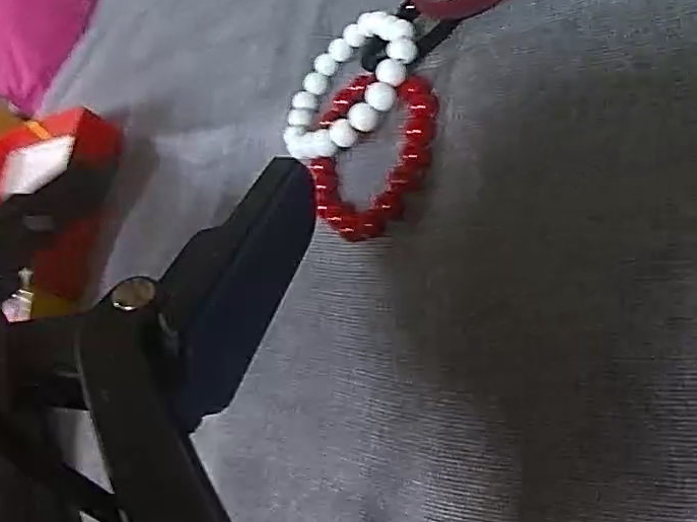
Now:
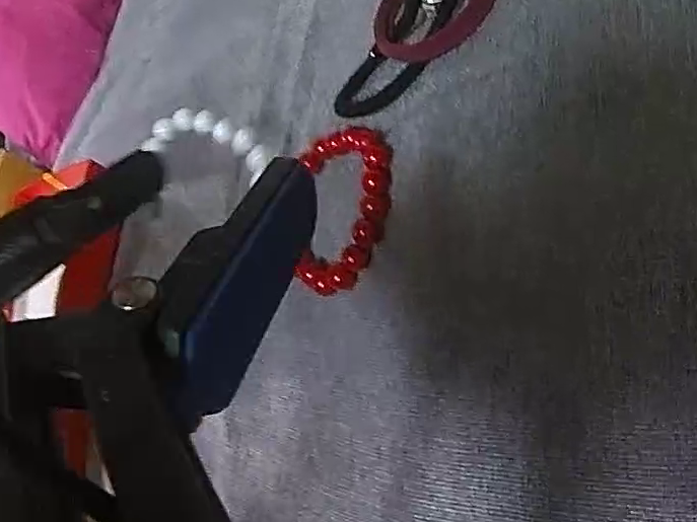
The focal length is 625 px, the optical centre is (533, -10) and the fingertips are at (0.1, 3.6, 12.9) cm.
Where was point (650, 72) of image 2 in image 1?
out of view
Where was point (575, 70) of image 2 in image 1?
[619, 33]
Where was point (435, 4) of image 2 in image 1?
out of view
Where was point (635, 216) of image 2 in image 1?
[669, 186]
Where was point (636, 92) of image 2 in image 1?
[682, 55]
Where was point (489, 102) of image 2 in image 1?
[528, 61]
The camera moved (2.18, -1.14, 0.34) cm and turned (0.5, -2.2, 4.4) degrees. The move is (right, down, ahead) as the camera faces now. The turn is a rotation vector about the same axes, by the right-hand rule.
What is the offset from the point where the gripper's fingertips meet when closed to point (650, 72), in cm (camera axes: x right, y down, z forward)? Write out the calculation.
Match in image 1: out of view, so can't triangulate
Depth by eye ≈ 16.8 cm
Right of the camera = (x − centre x) × depth ÷ focal length = (650 − 533) × 16.8 ÷ 625 = 3.1 cm
Down from the camera = (y − centre y) × depth ÷ focal length = (72 − (-10)) × 16.8 ÷ 625 = 2.2 cm
Offset = (right, down, depth) − fingertips = (3.1, 2.2, 16.8) − (0.1, 3.6, 12.9) = (3.0, -1.4, 3.9) cm
Would the fingertips close on that exact spot? no
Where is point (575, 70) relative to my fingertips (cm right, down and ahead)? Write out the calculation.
Match in image 1: (619, 33)
Lens distortion: small
With the camera's turn undone = (619, 33) rotated by (-0.5, 2.2, -4.4) degrees = (647, 31)
Shift in x = 647 − 575 = 72 px
Pixels from centre = 647 − 533 = 114 px
Depth = (focal length × move right − pixels from centre × move ahead) ÷ shift = (625 × 2.18 − 114 × 0.34) ÷ 72 = (1362.5 − 38.76) ÷ 72 = 1323.74 ÷ 72 = 18.4 cm
Right of the camera = (x − centre x) × depth ÷ focal length = (575 − 533) × 18.4 ÷ 625 = 1.2 cm
Down from the camera = (y − centre y) × depth ÷ focal length = (70 − (-10)) × 18.4 ÷ 625 = 2.4 cm
Offset = (right, down, depth) − fingertips = (1.2, 2.4, 18.4) − (0.1, 3.6, 12.9) = (1.1, -1.2, 5.5) cm
Would the fingertips close on that exact spot? no
